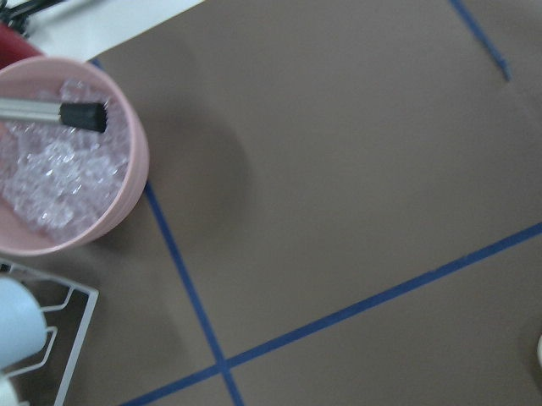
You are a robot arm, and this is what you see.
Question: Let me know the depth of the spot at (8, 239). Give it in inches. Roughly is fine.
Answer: Maybe 15 inches.

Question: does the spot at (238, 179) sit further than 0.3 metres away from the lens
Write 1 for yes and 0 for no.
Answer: 1

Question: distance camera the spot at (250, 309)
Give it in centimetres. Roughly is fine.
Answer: Roughly 41 centimetres.

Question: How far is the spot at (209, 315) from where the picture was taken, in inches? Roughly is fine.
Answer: Its depth is about 16 inches.

